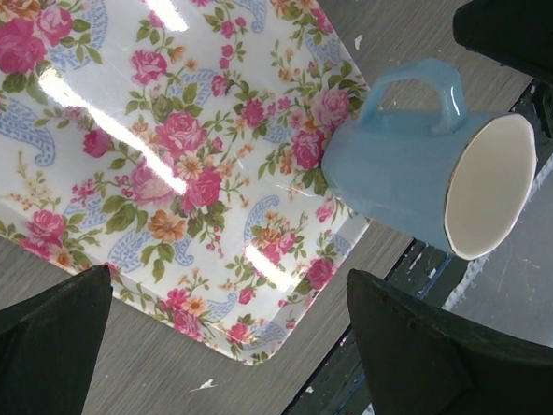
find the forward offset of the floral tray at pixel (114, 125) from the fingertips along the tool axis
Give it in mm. 100 mm
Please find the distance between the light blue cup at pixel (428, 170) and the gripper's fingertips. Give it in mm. 131 mm
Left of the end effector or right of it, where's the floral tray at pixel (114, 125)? left
